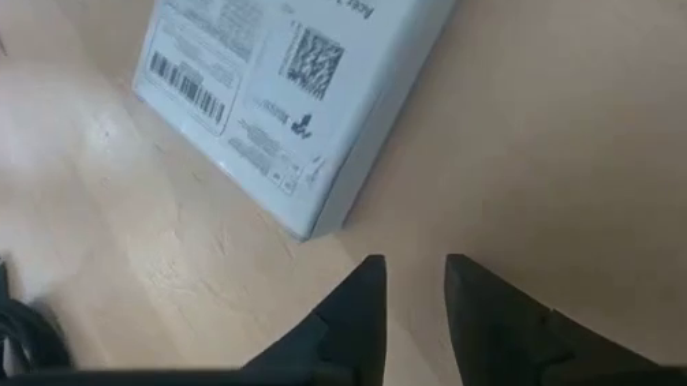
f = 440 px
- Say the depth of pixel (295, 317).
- 14.1 centimetres.
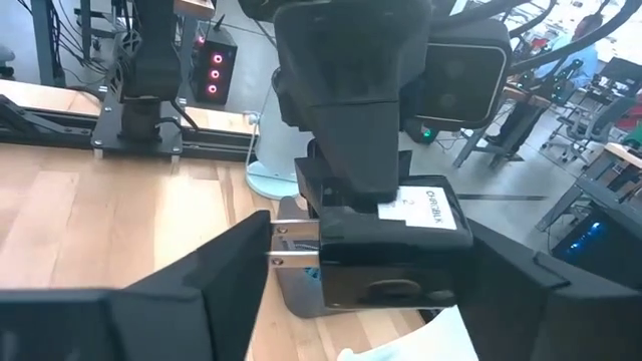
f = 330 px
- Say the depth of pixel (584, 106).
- 363.4 centimetres.
